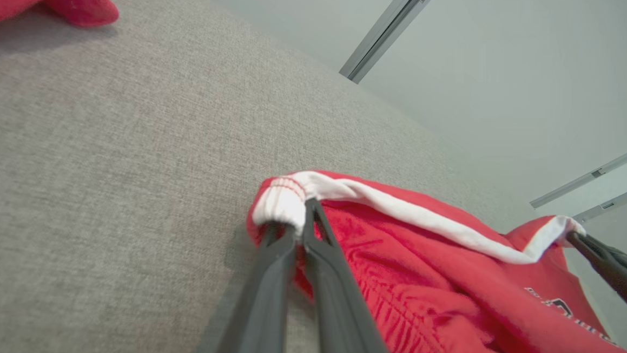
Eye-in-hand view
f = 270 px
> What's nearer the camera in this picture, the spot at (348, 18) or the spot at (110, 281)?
the spot at (110, 281)
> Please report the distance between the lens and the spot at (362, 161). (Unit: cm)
21.2 cm
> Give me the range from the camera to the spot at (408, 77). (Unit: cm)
65.6 cm
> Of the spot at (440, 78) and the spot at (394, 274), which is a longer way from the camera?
the spot at (440, 78)
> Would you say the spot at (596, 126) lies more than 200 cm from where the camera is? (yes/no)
no
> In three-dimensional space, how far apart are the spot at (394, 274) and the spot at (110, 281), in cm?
11.9 cm
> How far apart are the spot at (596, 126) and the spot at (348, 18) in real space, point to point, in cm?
83.0 cm
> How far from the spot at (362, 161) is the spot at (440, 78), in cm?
57.4 cm
